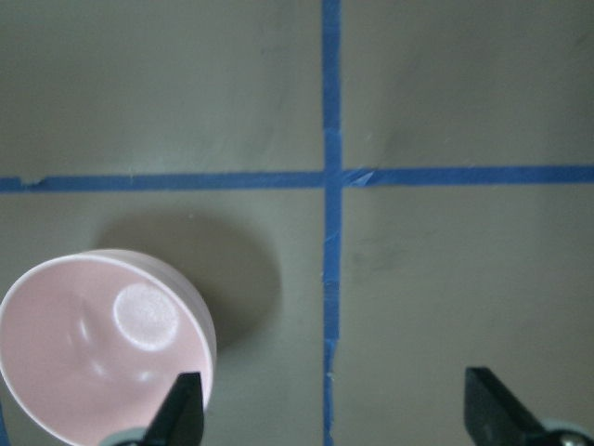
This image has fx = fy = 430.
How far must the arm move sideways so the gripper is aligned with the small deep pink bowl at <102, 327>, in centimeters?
My estimate is 13.8 cm to the left.
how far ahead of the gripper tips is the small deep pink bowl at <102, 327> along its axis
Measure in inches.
4.4 in more.
